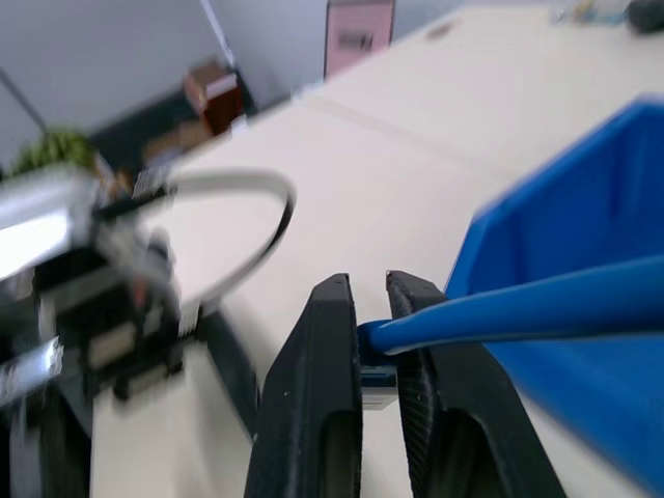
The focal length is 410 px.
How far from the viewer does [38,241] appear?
12.4 cm

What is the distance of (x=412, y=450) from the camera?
0.222 feet

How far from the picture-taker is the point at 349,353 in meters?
0.06

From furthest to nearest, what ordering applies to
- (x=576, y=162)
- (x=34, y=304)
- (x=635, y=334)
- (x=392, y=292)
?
1. (x=576, y=162)
2. (x=34, y=304)
3. (x=392, y=292)
4. (x=635, y=334)

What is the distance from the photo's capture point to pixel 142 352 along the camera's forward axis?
0.17 meters

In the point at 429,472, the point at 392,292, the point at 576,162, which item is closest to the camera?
the point at 429,472

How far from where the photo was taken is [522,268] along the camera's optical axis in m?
0.20

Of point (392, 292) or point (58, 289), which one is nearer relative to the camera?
point (392, 292)

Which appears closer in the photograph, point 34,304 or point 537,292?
point 537,292

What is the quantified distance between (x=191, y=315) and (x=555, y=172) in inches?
7.21

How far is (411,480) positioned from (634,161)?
0.22 m

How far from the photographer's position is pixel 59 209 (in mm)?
127

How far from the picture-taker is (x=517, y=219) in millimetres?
190

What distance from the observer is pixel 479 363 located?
65 mm

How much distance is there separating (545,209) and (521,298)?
0.17m

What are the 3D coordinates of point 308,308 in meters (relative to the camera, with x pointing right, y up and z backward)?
(-0.003, -0.011, -0.073)

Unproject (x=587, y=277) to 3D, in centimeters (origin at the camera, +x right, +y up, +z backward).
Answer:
(2.7, -0.3, -4.2)

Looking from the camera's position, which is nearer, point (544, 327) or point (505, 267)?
point (544, 327)

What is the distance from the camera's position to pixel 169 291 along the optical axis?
179 millimetres

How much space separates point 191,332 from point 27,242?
0.08 metres

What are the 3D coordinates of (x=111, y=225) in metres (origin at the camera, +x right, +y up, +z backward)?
(-0.077, 0.008, -0.145)

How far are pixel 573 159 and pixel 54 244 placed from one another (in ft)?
0.72

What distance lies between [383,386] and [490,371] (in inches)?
0.95
